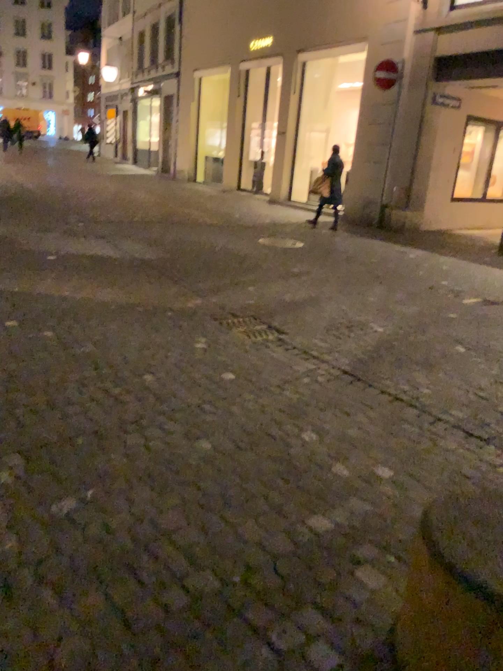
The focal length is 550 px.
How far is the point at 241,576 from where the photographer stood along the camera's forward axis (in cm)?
173

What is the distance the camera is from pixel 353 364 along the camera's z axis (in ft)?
12.4

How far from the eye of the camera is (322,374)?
354 centimetres

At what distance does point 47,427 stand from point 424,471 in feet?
5.65

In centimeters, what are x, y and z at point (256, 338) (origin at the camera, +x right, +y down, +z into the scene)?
(5, 7, 413)

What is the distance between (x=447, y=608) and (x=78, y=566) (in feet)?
3.57

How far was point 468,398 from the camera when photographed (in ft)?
10.9

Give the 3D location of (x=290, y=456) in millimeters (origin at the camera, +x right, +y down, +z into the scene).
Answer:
(182, 578, 2504)

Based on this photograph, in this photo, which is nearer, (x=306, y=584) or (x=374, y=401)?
(x=306, y=584)

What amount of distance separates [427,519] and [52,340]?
284cm

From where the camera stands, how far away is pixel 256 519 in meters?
2.03

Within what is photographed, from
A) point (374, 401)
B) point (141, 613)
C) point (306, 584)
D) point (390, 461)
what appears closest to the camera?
point (141, 613)

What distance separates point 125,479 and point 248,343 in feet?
6.34

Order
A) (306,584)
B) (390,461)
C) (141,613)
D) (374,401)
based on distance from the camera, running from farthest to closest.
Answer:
(374,401) > (390,461) > (306,584) > (141,613)

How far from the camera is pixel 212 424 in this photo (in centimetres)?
273

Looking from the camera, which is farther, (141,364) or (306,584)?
(141,364)

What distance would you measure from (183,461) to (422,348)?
239 cm

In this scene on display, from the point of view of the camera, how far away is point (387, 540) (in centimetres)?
198

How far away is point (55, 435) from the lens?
2.49 m

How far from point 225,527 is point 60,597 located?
0.59 m

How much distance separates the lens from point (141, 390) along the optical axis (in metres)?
3.04

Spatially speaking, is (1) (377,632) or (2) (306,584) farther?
(2) (306,584)

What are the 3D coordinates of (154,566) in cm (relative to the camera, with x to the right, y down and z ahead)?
(-30, 75, 175)
